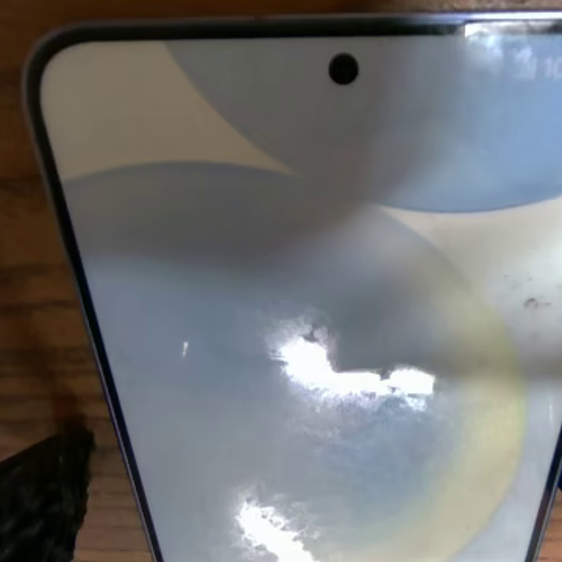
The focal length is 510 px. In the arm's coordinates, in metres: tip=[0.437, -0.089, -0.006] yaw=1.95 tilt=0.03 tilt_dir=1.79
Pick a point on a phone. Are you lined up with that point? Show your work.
Phone: at (345, 184)
Spot straight below the gripper: (325, 461)
Error right in the image ≈ 0.002 m
Error up in the image ≈ 0.054 m
Image right, in the arm's axes = (cos(yaw), sin(yaw)) = (cos(1.95), sin(1.95)) = (-0.370, 0.929)
Image up, in the arm's axes = (-sin(yaw), cos(yaw)) = (-0.929, -0.370)
Move = error right × image right + error up × image up = 0.002 × (-0.370, 0.929) + 0.054 × (-0.929, -0.370) = (-0.051, -0.018) m
Target = tip + move = (0.437, -0.089) + (-0.051, -0.018) = (0.386, -0.107) m
Length of the move = √((-0.051)² + (-0.018)²) = 0.054 m
Lined up (within 0.02 m)? 0.054 ≥ 0.02, so no
